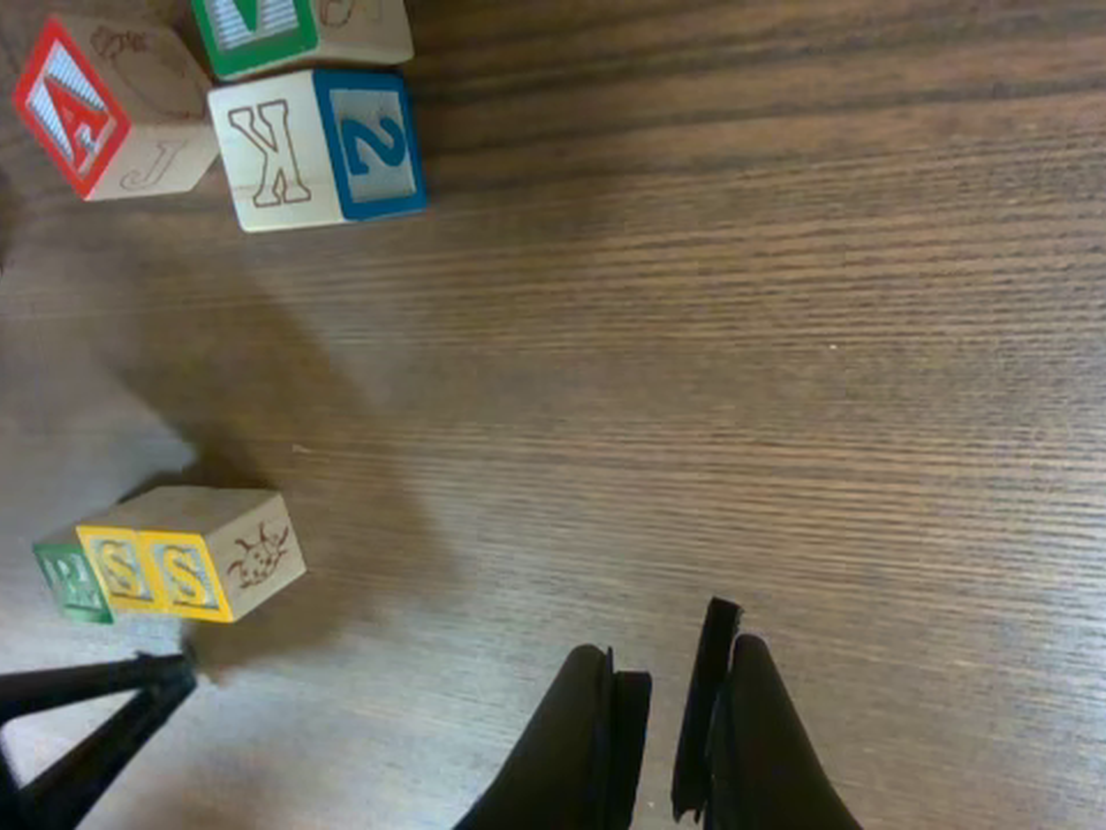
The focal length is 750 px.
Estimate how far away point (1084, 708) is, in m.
0.165
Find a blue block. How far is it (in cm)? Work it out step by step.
Pixel: (360, 95)
Opposite edges: (357, 72), (386, 216)
Apparent span = √((386 - 357)² + (216 - 72)²) = 147 px
Physical span ≈ 3.1 cm
Depth = focal length · physical span / apparent span = 750 · 3.1 / 147 = 15.8 cm
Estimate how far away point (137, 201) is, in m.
0.222
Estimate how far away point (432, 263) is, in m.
0.191
